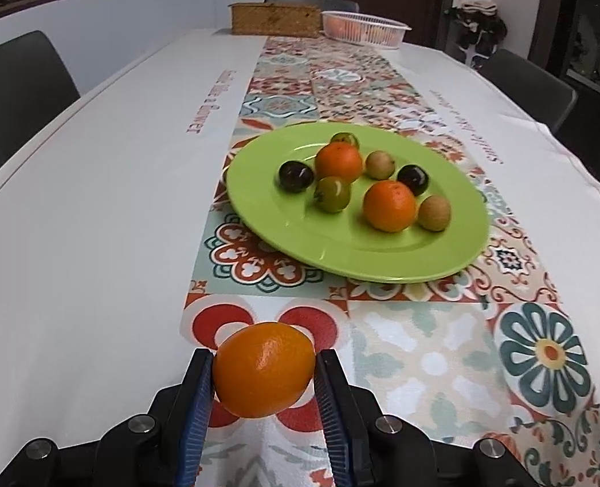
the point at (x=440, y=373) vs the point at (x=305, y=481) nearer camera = The point at (x=305, y=481).
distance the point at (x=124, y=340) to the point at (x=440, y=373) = 0.18 m.
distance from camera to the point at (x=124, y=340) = 0.18 m.
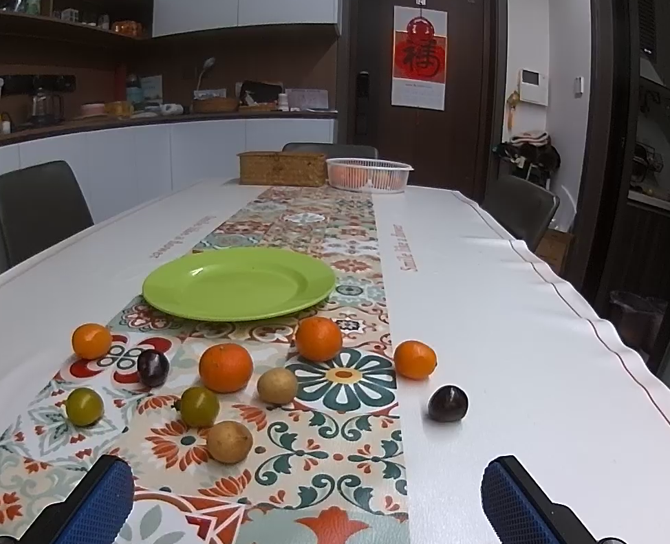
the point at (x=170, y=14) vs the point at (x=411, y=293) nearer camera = The point at (x=411, y=293).
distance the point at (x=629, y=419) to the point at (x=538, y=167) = 2.11 m.
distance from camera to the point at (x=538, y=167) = 2.08 m.
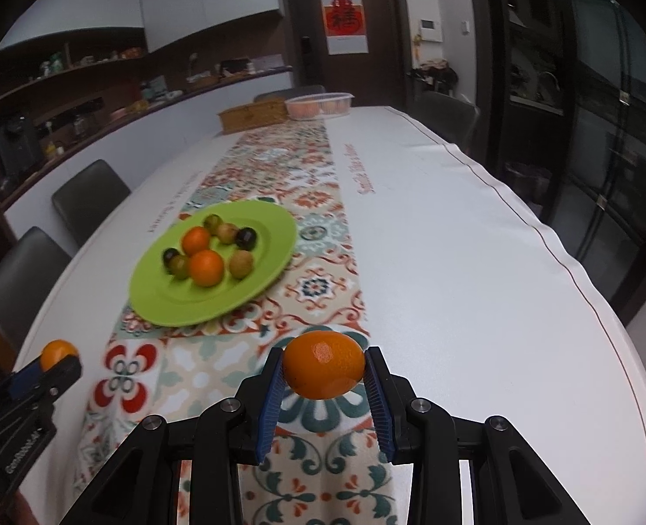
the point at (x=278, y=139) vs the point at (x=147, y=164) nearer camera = The point at (x=278, y=139).
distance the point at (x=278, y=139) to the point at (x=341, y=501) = 0.80 m.
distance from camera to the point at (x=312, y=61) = 1.83 m.
